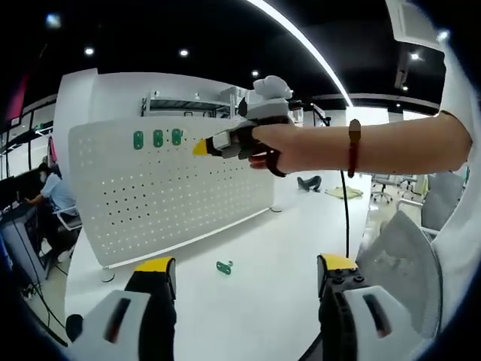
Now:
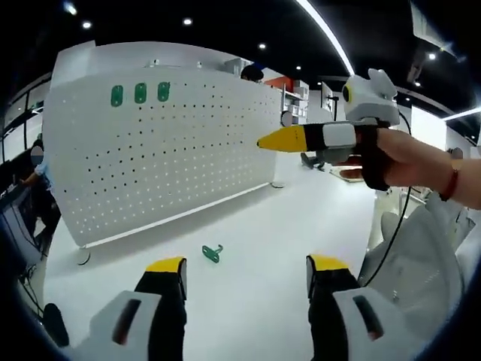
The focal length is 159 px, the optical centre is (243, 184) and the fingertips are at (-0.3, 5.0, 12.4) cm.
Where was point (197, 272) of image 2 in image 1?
[211, 285]
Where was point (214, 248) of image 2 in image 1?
[227, 263]
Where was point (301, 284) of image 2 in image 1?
[307, 292]
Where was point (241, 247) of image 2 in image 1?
[249, 263]
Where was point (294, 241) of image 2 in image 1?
[298, 255]
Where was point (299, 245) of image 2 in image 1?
[301, 258]
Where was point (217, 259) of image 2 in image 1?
[229, 271]
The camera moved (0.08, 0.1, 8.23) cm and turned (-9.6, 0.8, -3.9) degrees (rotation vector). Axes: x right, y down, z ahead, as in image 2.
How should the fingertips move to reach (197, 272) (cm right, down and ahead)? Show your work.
In image 1: (211, 285)
Lens distortion: too large to triangulate
Depth ~ 24.5 cm
Right of the camera ~ -8.4 cm
Down from the camera ~ 15.9 cm
Offset = (right, down, depth) - fingertips = (-8.4, 15.9, 24.5) - (-0.3, 5.0, 12.4) = (-8.1, 10.9, 12.1) cm
Would closing now pinch that exact spot? no
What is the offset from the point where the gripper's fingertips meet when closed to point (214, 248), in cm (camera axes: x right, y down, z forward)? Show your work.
In image 1: (227, 263)
Lens distortion: too large to triangulate
Depth ~ 30.9 cm
Right of the camera ~ -6.1 cm
Down from the camera ~ 13.4 cm
Offset = (right, down, depth) - fingertips = (-6.1, 13.4, 30.9) - (-0.3, 5.0, 12.4) = (-5.8, 8.4, 18.5) cm
Would closing now pinch that exact spot? no
